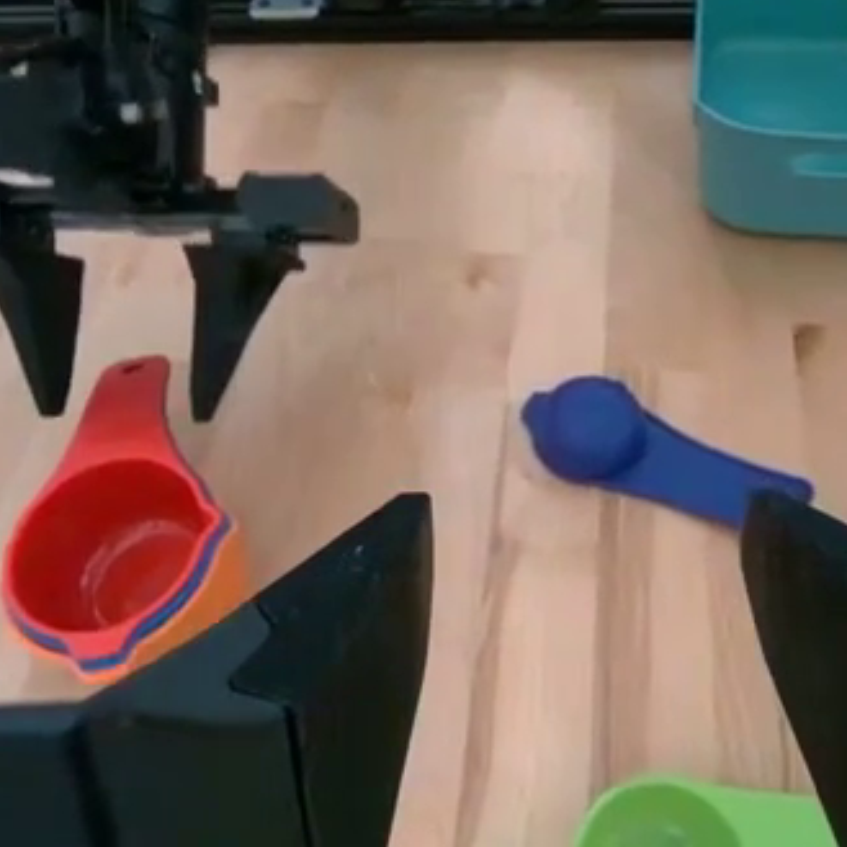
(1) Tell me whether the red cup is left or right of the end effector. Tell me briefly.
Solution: I'm going with left.
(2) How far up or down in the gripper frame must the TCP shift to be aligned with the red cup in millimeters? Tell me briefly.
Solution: The red cup is 122 mm down.
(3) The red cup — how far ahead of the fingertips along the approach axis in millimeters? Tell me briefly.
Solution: Estimated 208 mm.
